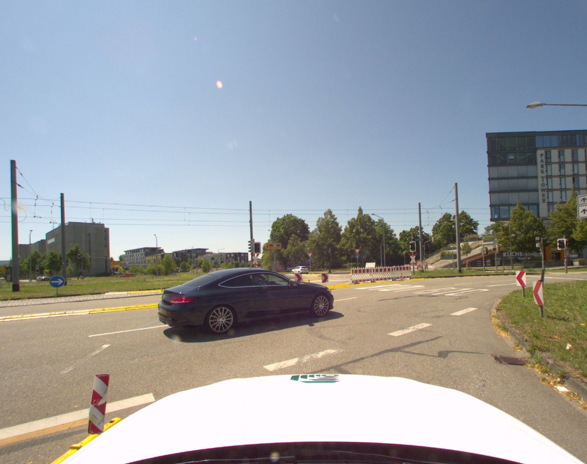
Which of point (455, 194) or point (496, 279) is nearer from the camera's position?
point (496, 279)

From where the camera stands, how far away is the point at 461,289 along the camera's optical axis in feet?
46.1

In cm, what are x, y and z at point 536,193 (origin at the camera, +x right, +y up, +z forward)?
(5304, 832, 6248)

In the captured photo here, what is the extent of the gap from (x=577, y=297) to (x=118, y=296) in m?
18.4

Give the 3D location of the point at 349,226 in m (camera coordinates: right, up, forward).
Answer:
(10.93, 1.01, 57.08)

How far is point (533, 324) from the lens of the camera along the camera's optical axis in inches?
207

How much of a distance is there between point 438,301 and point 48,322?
12.0 meters

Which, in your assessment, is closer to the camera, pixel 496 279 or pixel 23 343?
pixel 23 343

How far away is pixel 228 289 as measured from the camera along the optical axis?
21.6ft

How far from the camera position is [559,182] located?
62.2m

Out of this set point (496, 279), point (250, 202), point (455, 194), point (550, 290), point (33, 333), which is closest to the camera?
point (33, 333)

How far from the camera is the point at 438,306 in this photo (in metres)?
8.89

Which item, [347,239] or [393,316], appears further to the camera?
[347,239]

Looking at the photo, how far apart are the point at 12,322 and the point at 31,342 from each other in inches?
142

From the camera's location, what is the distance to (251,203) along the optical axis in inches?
1378

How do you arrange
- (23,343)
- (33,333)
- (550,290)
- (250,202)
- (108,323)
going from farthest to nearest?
1. (250,202)
2. (550,290)
3. (108,323)
4. (33,333)
5. (23,343)

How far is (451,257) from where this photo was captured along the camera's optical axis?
65605 mm

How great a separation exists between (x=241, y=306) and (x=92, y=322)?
460cm

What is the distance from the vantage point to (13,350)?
18.9 ft

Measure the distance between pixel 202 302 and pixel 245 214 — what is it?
25873mm

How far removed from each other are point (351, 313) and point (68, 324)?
7.60 meters

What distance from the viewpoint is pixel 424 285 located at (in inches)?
658

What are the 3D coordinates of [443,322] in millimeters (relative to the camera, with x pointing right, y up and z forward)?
(3626, -2134, 6722)
